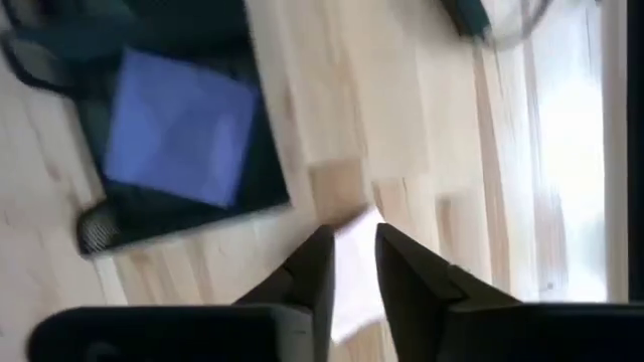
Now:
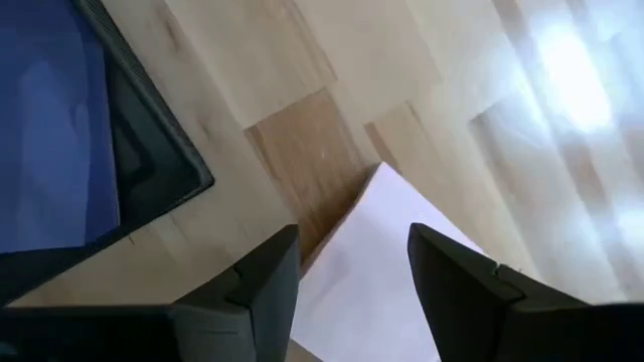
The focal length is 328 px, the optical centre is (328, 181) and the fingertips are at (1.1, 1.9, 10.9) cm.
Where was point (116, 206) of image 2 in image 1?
[238, 196]
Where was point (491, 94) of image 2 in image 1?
[456, 186]
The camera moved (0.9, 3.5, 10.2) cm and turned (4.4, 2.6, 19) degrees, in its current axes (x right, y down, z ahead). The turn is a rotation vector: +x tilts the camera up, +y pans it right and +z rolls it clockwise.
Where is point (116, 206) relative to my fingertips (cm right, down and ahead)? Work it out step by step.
Match in image 1: (238, 196)
Lens distortion: small
With the camera's turn undone = (238, 196) rotated by (-4.4, -2.6, -19) degrees = (235, 253)
Disparity in x = 235 - 116 = 119 px
Pixels from centre = 235 - 328 = -93 px
Depth = (focal length · move right - pixels from centre · move ahead) / disparity = (328 · 0.9 - (-93) · 10.2) / 119 = (295.2 - (-948.6)) / 119 = 1243.8 / 119 = 10.5 cm
Right of the camera = (x - centre x) · depth / focal length = (116 - 328) · 10.5 / 328 = -6.8 cm
Down from the camera = (y - centre y) · depth / focal length = (206 - 181) · 10.5 / 328 = 0.8 cm
From the fingertips = (right, down, depth) - fingertips = (-6.8, 0.8, 10.5) - (1.1, 1.9, 10.9) = (-7.9, -1.1, -0.4) cm
Between the fingers? no
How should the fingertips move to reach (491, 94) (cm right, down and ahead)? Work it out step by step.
Match in image 1: (456, 186)
Lens distortion: small
With the camera's turn undone = (456, 186) rotated by (-4.4, -2.6, -19) degrees = (438, 172)
Disparity in y = 172 - 94 = 78 px
Pixels from centre = 172 - 181 = -9 px
Depth = (focal length · move down - pixels from centre · move ahead) / disparity = (328 · 3.5 - (-9) · 10.2) / 78 = (1148 - (-91.8)) / 78 = 1239.8 / 78 = 15.9 cm
Right of the camera = (x - centre x) · depth / focal length = (491 - 328) · 15.9 / 328 = 7.9 cm
Down from the camera = (y - centre y) · depth / focal length = (94 - 181) · 15.9 / 328 = -4.2 cm
From the fingertips = (right, down, depth) - fingertips = (7.9, -4.2, 15.9) - (1.1, 1.9, 10.9) = (6.8, -6.1, 5.0) cm
Between the fingers? no
